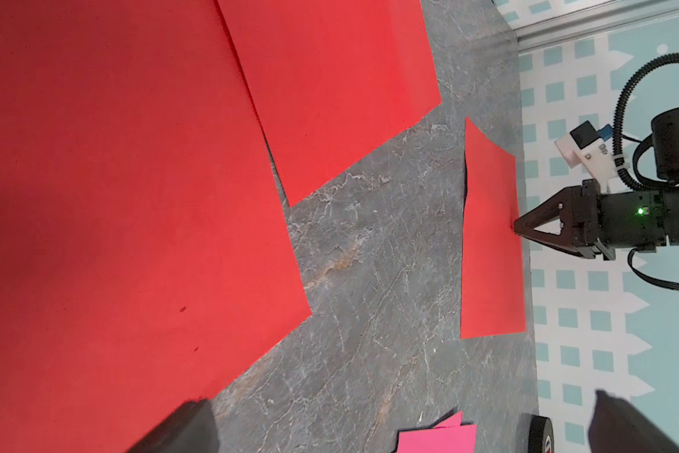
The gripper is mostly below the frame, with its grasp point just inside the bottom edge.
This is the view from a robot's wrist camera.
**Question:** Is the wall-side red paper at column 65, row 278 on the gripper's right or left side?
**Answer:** The wall-side red paper at column 65, row 278? left.

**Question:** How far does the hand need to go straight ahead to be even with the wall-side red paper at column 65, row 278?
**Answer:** The wall-side red paper at column 65, row 278 is 0.034 m ahead.

